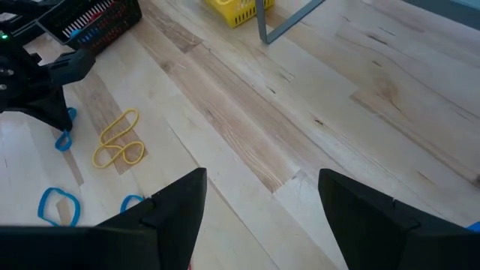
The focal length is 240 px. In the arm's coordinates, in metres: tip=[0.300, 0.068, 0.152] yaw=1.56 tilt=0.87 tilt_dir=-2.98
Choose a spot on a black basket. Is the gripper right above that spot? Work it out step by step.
Black basket: at (95, 28)
Going straight down, the gripper lands at: (282, 227)
Error right in the image ≈ -0.278 m
Error up in the image ≈ 0.309 m
Image right, in the arm's axes = (cos(yaw), sin(yaw)) = (cos(1.56), sin(1.56)) = (0.011, 1.000)
Image up, in the arm's axes = (-sin(yaw), cos(yaw)) = (-1.000, 0.011)
Move = error right × image right + error up × image up = -0.278 × (0.011, 1.000) + 0.309 × (-1.000, 0.011) = (-0.312, -0.275) m
Goal = tip + move = (0.300, 0.068) + (-0.312, -0.275) = (-0.012, -0.207) m
Length of the move = √((-0.312)² + (-0.275)²) = 0.416 m
Lined up (within 0.02 m)? 0.416 ≥ 0.02, so no
